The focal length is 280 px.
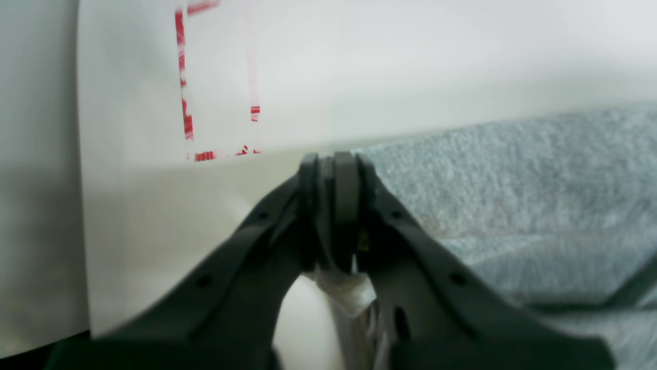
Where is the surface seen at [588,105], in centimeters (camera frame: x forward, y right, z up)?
(19.1, 17.8, 5.8)

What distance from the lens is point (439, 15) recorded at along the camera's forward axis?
0.223 metres

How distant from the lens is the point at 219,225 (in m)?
0.263

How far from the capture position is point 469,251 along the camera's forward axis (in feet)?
0.604

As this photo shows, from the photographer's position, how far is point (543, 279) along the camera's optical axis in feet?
0.567

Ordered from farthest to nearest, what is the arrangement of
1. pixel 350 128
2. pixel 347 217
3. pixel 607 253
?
pixel 350 128 > pixel 607 253 > pixel 347 217

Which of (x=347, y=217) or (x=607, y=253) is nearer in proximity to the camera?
(x=347, y=217)

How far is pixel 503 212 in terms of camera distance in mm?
182

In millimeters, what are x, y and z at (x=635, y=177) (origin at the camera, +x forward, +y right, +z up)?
(174, 192, 7)

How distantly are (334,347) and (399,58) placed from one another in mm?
246

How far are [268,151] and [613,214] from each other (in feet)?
0.831

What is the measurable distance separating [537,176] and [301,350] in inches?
8.87

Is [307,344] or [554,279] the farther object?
[307,344]

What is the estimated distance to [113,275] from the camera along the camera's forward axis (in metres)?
0.289

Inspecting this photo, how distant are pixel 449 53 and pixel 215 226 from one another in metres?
0.253

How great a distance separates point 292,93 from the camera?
0.254 m

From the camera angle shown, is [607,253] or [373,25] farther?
[373,25]

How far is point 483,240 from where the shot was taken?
184 mm

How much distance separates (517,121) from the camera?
198mm

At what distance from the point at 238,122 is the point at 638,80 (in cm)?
30.9

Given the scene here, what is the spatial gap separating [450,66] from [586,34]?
93 mm

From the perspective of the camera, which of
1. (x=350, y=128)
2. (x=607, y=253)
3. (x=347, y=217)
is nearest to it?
(x=347, y=217)

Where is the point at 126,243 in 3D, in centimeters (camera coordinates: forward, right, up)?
(28.7, -21.6, -5.8)
